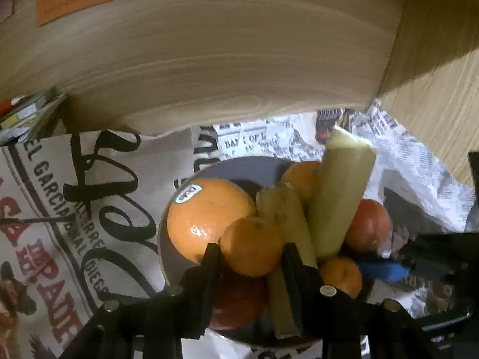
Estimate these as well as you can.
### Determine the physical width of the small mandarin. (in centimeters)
I'd say 3.2 centimeters.

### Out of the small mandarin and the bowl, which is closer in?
Should be the small mandarin.

